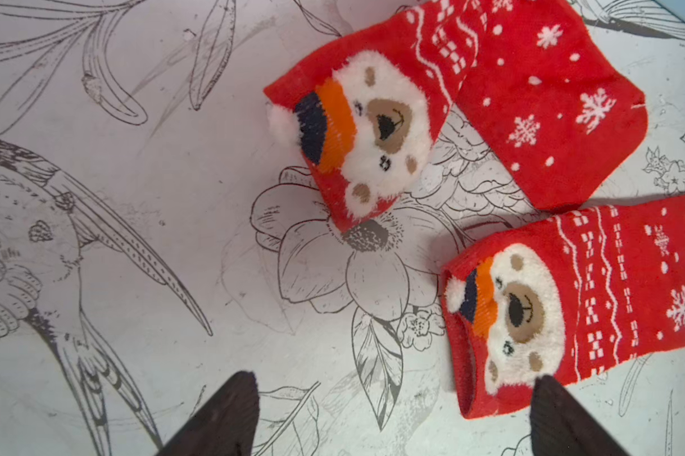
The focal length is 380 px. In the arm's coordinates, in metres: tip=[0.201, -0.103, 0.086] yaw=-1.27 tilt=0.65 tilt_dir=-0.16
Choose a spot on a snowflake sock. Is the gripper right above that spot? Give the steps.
Snowflake sock: at (588, 290)
Where the gripper would land: (341, 320)
Gap right in the image ≈ 0.129 m
Gap up in the image ≈ 0.007 m
Image right, in the arm's axes = (cos(yaw), sin(yaw)) = (cos(-1.27), sin(-1.27)) = (0.296, -0.955)
Image up, in the arm's axes = (-sin(yaw), cos(yaw)) = (0.955, 0.296)
Move = gap right × image right + gap up × image up = 0.129 × (0.296, -0.955) + 0.007 × (0.955, 0.296) = (0.045, -0.121) m
New position = tip + move = (0.201, -0.103) + (0.045, -0.121) = (0.246, -0.224) m
Length of the move = √(0.045² + (-0.121)²) = 0.129 m
Lined up (within 0.02 m)? 0.129 ≥ 0.02, so no
